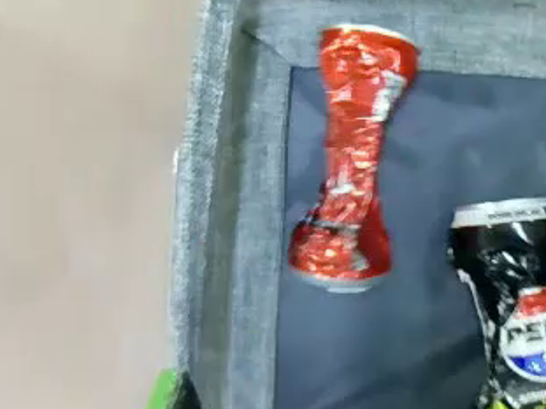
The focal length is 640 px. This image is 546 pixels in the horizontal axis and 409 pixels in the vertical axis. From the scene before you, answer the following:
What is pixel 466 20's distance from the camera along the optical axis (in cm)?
31.2

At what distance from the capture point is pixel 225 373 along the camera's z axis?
32.6 cm

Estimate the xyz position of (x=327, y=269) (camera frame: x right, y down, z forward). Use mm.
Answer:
(24, 30, 288)

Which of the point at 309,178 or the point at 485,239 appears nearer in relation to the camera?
the point at 485,239

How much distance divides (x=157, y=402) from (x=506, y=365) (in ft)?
0.658

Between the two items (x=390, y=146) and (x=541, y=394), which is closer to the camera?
(x=541, y=394)

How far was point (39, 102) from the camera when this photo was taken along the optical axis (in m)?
0.381

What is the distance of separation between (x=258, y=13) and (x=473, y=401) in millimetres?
233

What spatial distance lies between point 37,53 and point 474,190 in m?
0.280

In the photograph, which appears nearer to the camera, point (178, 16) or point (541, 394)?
point (541, 394)

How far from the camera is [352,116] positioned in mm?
289

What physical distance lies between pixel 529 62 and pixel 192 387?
0.264 metres

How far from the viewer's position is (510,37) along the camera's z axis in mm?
312

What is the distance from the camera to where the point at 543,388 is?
0.878 feet

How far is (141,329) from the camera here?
1.179ft

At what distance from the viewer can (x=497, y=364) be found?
10.88 inches

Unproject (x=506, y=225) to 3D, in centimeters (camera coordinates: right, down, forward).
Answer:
(10.6, 1.0, 27.7)
